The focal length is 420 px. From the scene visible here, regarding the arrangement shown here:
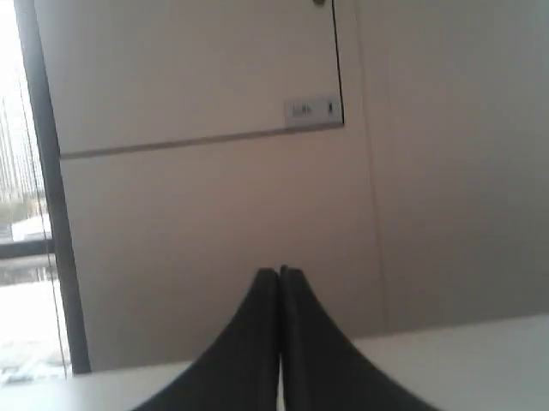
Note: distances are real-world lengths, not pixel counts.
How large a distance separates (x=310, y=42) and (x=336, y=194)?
0.370 meters

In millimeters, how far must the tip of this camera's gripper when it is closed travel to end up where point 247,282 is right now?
991

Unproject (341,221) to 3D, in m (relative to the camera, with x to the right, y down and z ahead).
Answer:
(0.170, 0.086, 1.045)

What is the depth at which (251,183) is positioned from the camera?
3.475 feet

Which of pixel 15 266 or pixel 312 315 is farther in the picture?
pixel 15 266

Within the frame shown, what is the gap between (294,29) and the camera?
100.1cm

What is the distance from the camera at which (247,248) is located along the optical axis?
1077 millimetres

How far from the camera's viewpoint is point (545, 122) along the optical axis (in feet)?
3.198

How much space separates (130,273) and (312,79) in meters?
0.680

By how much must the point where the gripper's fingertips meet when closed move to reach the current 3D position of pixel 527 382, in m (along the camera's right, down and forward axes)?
(0.346, 0.236, 0.461)

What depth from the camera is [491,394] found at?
1.839ft

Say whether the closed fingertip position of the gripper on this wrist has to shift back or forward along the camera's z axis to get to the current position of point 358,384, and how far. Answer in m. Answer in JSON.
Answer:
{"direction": "back", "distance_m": 0.054}

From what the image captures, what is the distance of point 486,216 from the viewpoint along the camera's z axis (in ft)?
3.311

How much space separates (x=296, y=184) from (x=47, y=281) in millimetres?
762

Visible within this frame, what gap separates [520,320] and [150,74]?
3.149 ft

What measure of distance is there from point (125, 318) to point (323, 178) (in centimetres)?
63.8

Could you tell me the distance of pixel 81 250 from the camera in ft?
3.657

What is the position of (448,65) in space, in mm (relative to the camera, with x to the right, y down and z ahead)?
(403, -279, 981)

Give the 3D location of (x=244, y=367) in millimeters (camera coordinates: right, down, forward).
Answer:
(-5, 30, 70)

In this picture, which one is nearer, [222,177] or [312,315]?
[312,315]

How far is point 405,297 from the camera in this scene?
1.048 meters

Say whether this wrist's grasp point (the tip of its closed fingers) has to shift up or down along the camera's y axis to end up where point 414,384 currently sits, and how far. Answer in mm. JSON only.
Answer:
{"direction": "down", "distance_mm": 251}

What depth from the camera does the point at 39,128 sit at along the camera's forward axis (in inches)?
42.17

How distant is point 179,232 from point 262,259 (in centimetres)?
22.3

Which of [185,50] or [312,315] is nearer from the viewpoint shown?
[312,315]
